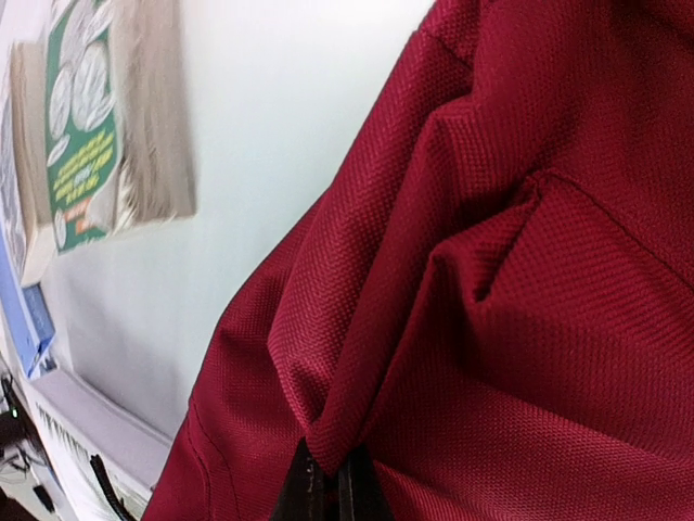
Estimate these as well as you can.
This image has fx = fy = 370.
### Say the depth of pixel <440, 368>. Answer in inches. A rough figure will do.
4 inches

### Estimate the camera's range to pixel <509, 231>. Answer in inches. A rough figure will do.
4 inches

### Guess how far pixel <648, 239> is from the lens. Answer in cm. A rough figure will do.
8 centimeters

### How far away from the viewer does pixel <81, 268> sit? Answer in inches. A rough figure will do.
9 inches

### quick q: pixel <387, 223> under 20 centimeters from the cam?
yes

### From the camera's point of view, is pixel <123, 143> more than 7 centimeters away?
yes

